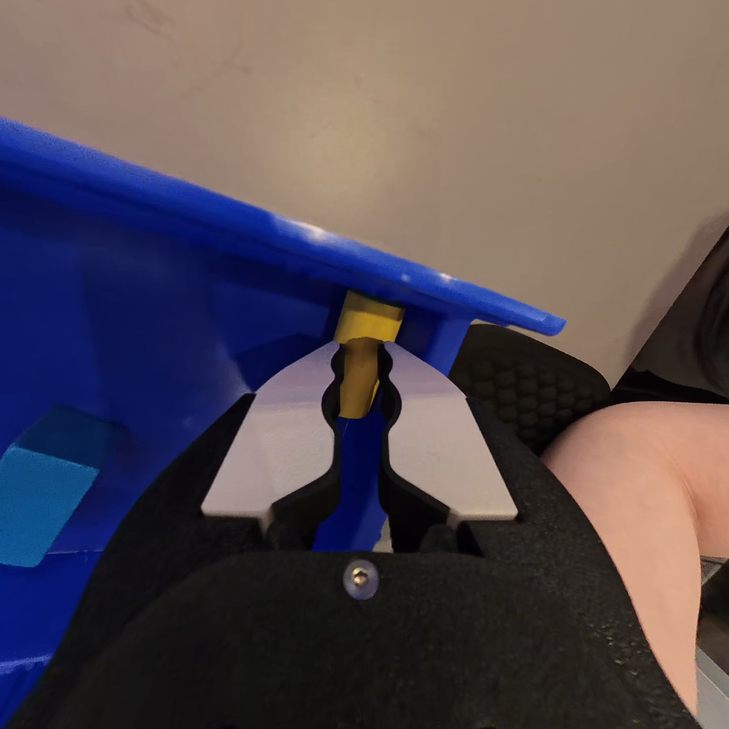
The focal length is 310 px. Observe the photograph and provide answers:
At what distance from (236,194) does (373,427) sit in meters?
0.13

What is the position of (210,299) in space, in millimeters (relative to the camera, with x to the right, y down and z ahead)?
(-72, -30, 143)

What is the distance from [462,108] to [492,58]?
0.076 feet

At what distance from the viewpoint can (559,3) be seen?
0.458ft

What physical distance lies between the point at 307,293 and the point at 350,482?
0.11 m

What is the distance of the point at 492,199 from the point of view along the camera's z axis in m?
0.17

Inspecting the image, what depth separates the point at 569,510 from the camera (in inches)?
2.54

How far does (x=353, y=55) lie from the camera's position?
0.412 feet

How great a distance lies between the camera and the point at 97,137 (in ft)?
0.37

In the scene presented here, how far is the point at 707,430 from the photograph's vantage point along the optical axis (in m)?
0.20

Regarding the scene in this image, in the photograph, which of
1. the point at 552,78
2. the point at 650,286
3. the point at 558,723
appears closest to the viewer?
the point at 558,723

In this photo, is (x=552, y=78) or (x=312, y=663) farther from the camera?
(x=552, y=78)

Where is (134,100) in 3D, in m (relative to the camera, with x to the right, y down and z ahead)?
(-0.085, -0.097, 0.112)

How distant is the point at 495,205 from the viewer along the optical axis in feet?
0.56

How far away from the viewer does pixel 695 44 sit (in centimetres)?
16.6

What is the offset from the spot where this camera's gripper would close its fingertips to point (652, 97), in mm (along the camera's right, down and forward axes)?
(162, -141, 26)

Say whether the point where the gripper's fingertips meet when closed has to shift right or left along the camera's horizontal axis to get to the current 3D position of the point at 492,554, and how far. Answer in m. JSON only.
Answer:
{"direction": "right", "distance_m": 0.025}

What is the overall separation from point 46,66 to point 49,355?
10.5 centimetres

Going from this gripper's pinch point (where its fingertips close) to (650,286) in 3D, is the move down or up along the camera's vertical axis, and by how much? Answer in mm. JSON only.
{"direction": "up", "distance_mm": 51}

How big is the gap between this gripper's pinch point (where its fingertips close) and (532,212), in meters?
0.13

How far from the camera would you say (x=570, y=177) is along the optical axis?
17.6 centimetres

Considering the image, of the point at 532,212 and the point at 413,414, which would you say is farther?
the point at 532,212

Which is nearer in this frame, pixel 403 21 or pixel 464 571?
pixel 464 571

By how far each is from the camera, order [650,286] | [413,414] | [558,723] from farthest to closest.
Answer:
[650,286], [413,414], [558,723]

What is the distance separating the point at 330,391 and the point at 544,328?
63mm

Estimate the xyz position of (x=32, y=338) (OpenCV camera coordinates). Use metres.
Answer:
(-0.140, -0.011, 0.129)

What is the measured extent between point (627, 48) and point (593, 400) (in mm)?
208
